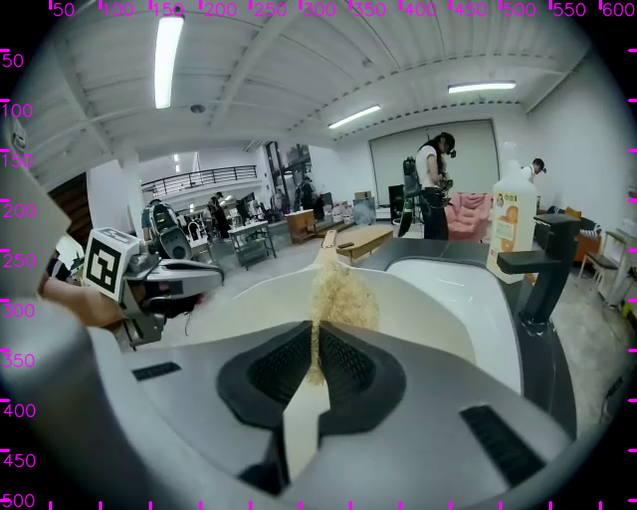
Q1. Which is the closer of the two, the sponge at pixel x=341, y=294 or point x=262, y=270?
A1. The sponge at pixel x=341, y=294.

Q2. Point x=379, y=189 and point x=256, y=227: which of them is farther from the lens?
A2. Point x=379, y=189.

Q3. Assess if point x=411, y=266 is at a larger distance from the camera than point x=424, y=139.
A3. No.

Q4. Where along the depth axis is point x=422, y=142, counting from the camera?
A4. 3.02 m.

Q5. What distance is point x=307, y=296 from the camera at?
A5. 0.27 m.

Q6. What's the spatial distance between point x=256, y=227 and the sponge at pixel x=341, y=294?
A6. 2.94 m.

